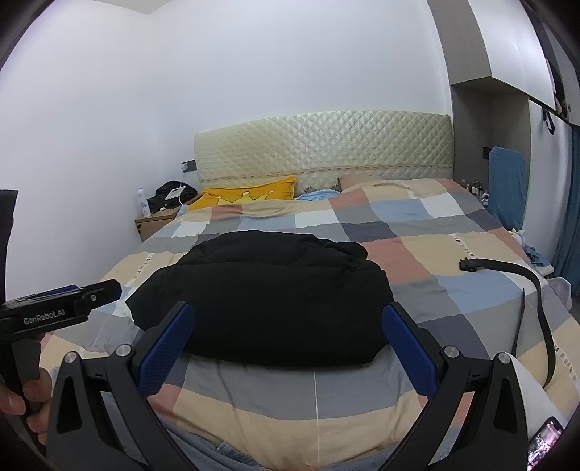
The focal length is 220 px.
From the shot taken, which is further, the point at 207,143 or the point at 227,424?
the point at 207,143

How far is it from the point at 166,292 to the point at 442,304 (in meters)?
0.613

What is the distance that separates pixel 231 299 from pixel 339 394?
24.3 cm

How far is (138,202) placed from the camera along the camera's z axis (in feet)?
4.687

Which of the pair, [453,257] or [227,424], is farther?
[453,257]

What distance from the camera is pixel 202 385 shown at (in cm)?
32.6

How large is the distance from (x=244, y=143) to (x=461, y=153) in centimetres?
146.1

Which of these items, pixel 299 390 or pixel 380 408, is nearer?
pixel 380 408

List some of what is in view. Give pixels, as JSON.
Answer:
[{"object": "black strap", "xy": [537, 289]}]

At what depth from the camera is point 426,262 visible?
1.928 ft

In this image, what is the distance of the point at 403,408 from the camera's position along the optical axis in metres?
0.238

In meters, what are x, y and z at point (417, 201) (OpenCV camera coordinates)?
(0.616, -0.177, 0.929)

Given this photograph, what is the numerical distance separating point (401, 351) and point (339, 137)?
4.382 feet

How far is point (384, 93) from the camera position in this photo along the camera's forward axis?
1109mm

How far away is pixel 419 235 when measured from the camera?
733mm

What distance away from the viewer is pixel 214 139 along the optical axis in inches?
53.65

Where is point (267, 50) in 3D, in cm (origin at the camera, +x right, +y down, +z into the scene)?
(-13.5, -126.8, 110.4)

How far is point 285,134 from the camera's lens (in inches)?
50.20
